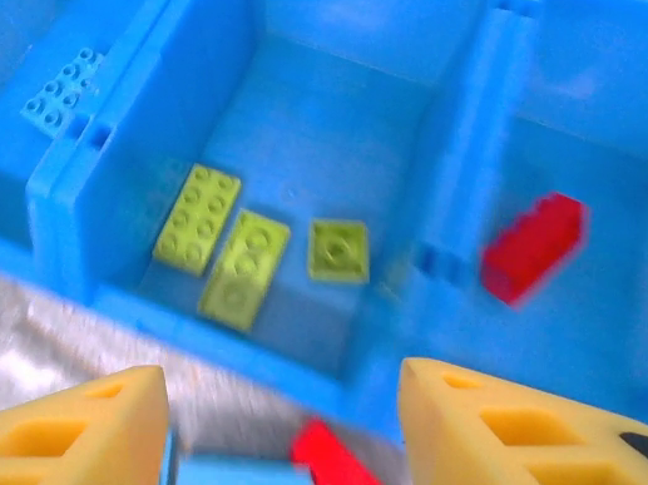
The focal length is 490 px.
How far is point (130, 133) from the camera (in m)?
0.22
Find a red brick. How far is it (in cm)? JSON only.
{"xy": [533, 248], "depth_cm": 26.6}
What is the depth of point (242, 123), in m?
0.33
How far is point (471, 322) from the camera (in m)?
0.28
